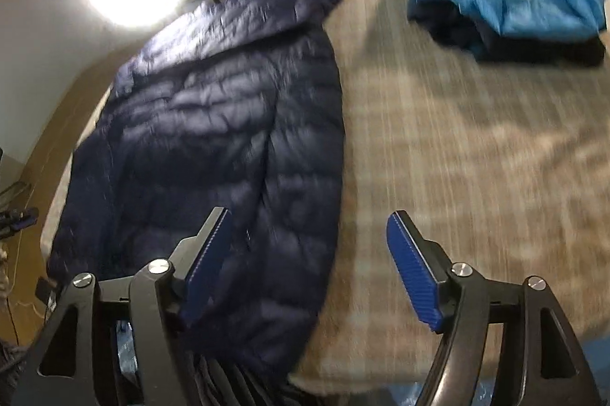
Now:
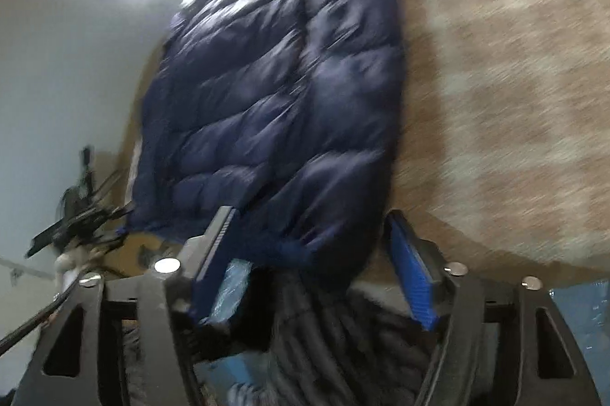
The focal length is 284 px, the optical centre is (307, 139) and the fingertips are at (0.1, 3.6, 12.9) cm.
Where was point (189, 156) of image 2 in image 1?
[141, 252]
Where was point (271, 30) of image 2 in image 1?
[231, 171]
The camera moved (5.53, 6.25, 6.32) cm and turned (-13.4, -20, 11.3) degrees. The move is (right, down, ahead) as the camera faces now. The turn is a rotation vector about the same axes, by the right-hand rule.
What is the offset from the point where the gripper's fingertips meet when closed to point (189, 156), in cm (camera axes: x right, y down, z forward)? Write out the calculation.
Same point in image 1: (141, 252)
Lens distortion: too large to triangulate
Estimated depth ≈ 25.6 cm
Right of the camera ≈ -11.3 cm
Down from the camera ≈ 1.7 cm
From the fingertips = (right, down, depth) - fingertips = (-11.3, 1.7, 25.6) - (0.1, 3.6, 12.9) = (-11.4, -1.9, 12.7) cm
Between the fingers? no
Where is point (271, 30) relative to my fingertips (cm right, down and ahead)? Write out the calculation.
Same point in image 1: (231, 171)
Lens distortion: too large to triangulate
Estimated depth ≈ 23.1 cm
Right of the camera ≈ -3.1 cm
Down from the camera ≈ -9.4 cm
From the fingertips = (right, down, depth) - fingertips = (-3.1, -9.4, 23.1) - (0.1, 3.6, 12.9) = (-3.2, -13.0, 10.2) cm
Between the fingers? no
